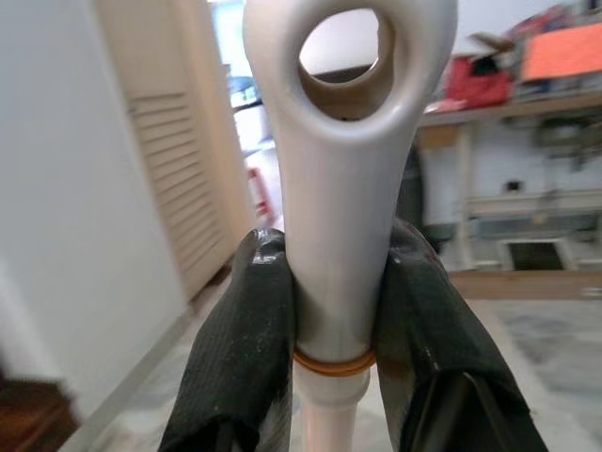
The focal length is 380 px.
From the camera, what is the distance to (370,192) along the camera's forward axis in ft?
0.215

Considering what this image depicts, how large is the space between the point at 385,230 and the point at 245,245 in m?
0.033

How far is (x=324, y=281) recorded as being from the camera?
0.076 m

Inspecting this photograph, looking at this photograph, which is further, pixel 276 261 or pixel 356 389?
pixel 356 389

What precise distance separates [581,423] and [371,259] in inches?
44.94

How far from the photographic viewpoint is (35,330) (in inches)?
36.49

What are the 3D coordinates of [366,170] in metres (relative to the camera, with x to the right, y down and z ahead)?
(0.010, -0.009, 0.063)

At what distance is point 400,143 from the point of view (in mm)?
64

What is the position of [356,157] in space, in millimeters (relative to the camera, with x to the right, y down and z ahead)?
(8, -11, 61)

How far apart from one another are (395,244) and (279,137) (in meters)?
0.036

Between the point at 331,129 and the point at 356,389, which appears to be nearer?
the point at 331,129

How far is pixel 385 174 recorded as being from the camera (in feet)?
0.213

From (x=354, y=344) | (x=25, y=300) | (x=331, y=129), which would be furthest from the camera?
(x=25, y=300)

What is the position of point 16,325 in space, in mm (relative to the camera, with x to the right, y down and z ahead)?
(-705, 249, 936)

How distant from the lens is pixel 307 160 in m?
0.063

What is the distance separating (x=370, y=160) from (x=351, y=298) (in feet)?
0.099

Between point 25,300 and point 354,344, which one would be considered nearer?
point 354,344

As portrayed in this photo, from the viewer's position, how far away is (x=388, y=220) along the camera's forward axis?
7.2 cm

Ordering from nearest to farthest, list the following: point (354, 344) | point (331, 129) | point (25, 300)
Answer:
point (331, 129) → point (354, 344) → point (25, 300)

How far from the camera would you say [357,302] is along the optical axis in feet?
0.260

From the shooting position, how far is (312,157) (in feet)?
0.205

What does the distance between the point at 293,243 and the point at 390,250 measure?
0.022 m
